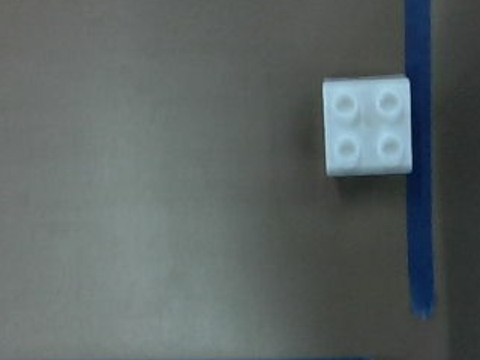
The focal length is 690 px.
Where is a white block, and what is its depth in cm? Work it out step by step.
Pixel: (365, 108)
Edges: (365, 78), (369, 174)
Span in the image = sqrt((369 - 365)^2 + (174 - 78)^2) = 96 px
True span ≈ 3.6 cm
Depth = focal length * true span / span in the image = 690 * 3.6 / 96 = 25.9 cm
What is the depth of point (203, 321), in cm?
28.6
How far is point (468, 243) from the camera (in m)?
0.276
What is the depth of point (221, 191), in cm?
27.8
